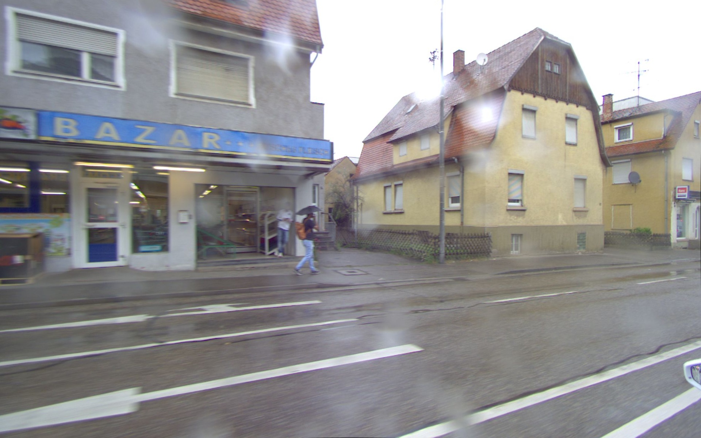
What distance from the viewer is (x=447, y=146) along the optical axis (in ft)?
57.6

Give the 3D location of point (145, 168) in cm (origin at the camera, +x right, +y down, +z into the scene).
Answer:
(-585, -145, 1012)

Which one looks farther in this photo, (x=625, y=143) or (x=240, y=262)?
(x=625, y=143)

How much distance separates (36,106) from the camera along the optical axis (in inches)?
292

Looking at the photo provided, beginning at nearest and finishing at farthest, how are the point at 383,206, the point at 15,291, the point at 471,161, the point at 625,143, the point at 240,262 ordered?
1. the point at 15,291
2. the point at 240,262
3. the point at 471,161
4. the point at 383,206
5. the point at 625,143

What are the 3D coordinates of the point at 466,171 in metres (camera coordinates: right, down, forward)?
(5.15, -2.20, 16.39)

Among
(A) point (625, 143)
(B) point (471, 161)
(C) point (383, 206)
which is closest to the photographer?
(B) point (471, 161)

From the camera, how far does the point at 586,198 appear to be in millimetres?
19112

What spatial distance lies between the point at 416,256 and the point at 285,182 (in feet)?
20.0

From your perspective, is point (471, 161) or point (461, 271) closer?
point (461, 271)

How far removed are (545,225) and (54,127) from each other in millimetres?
18567

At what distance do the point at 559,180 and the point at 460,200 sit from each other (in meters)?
5.64

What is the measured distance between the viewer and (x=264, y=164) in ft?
31.4

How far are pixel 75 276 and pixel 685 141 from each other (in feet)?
114

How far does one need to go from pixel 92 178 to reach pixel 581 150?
21.0 meters

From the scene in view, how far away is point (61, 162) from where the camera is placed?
30.0ft

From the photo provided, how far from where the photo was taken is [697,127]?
26.4m

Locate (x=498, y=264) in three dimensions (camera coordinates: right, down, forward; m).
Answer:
(5.17, 1.47, 12.74)

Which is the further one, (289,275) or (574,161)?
(574,161)

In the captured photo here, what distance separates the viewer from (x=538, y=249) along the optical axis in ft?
56.7

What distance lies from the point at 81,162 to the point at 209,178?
297cm

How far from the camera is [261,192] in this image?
641 inches

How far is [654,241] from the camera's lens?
23.1 meters
